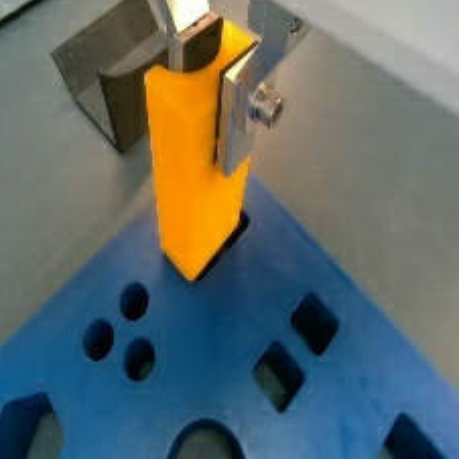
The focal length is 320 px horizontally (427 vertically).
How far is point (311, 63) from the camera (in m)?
0.355
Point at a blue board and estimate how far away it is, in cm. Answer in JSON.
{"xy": [275, 352], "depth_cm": 19.9}
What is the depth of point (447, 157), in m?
0.298
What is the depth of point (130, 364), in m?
0.196
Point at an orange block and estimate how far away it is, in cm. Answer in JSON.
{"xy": [200, 208], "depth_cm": 15.7}
